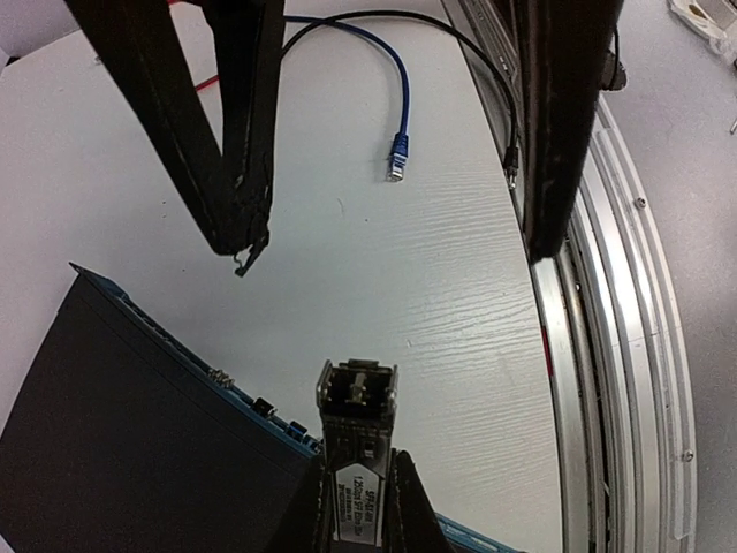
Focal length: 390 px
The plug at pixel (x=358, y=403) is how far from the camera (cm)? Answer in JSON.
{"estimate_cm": 6.6}
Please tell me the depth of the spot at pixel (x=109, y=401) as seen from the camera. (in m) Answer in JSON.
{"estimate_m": 0.244}
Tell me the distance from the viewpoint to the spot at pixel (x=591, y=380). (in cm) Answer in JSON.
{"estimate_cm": 27.7}
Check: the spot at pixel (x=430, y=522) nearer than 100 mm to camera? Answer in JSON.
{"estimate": true}
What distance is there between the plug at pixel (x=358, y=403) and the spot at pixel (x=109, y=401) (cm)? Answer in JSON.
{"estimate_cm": 26.9}
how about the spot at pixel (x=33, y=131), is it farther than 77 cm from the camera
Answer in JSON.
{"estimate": false}
